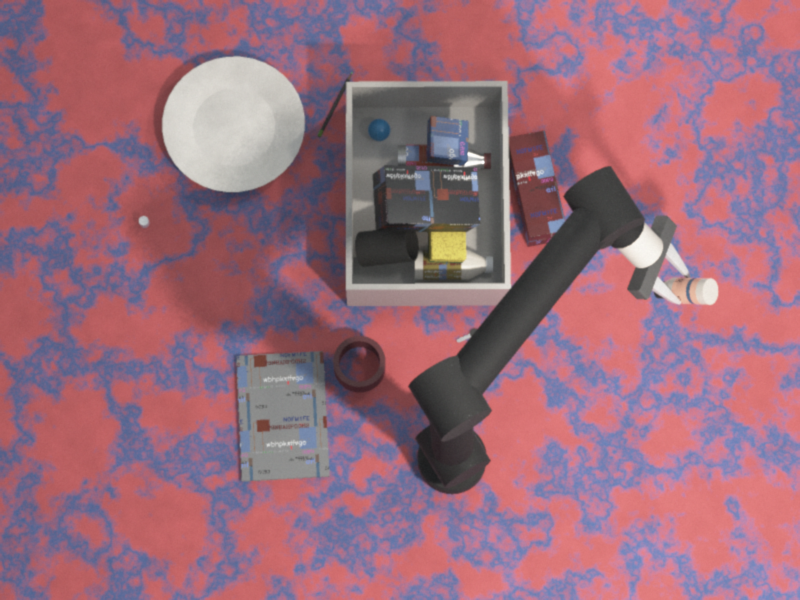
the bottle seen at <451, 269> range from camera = 4.81 m
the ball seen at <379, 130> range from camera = 4.88 m
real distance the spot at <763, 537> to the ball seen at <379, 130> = 1.04 m
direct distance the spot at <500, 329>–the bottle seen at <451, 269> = 0.59 m
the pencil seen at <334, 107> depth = 4.94 m
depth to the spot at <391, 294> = 4.76 m
